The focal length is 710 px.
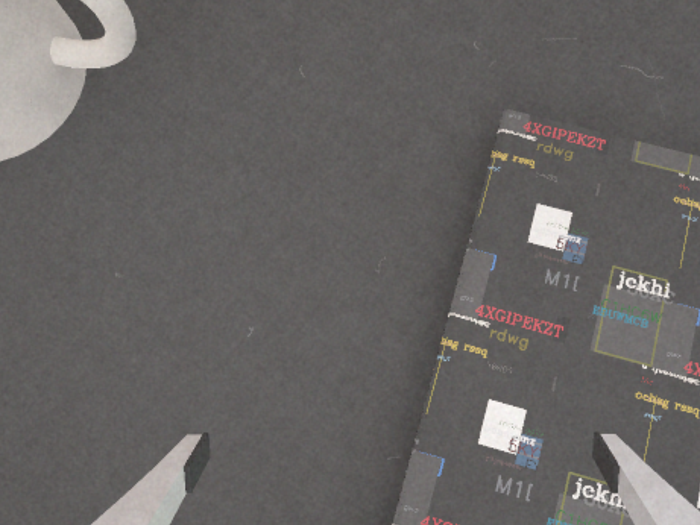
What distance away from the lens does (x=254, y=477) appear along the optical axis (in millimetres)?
243

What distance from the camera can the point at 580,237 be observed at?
243mm

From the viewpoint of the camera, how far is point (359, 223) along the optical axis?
26.4cm

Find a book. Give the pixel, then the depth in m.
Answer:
(653, 354), 0.230 m

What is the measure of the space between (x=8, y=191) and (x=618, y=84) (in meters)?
0.24

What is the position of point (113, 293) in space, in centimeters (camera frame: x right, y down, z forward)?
(-8.6, 1.1, 26.4)

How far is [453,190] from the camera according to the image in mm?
265

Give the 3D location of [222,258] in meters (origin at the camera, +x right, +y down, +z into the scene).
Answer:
(-0.047, -0.001, 0.265)

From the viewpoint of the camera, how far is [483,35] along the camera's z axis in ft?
0.92

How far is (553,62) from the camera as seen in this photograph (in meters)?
0.28

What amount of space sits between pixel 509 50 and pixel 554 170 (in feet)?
0.20

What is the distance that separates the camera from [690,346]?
0.23 metres

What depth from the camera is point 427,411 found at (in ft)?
0.76

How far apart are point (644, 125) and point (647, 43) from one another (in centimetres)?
3.6

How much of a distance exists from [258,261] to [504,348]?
0.09 metres
